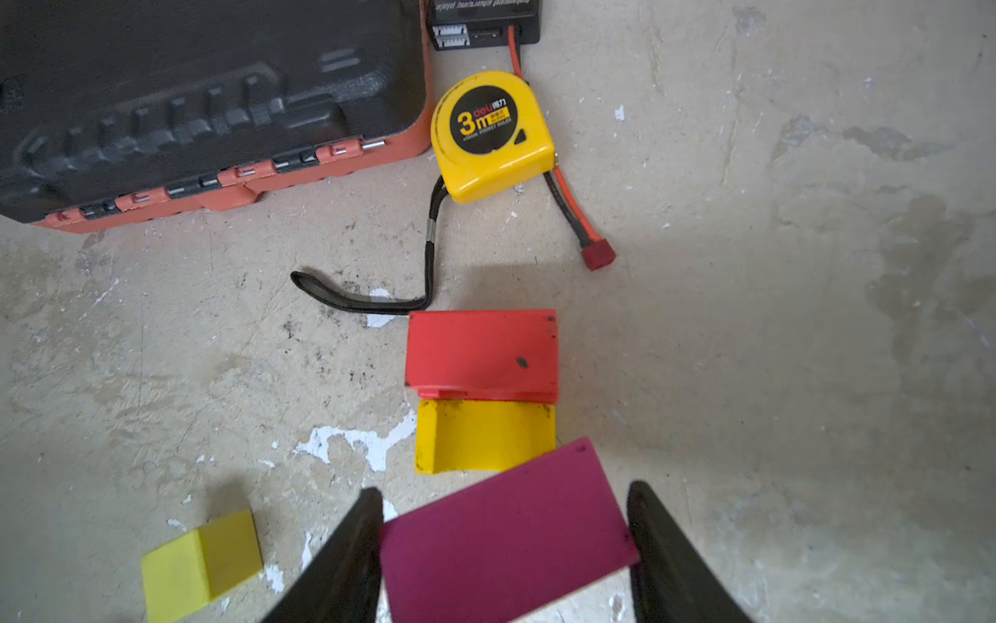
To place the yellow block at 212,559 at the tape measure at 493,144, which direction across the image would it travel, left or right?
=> right
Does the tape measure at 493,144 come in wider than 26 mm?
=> yes
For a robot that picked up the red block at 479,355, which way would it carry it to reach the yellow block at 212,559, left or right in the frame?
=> left
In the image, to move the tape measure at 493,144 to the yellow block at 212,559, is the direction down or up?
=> down
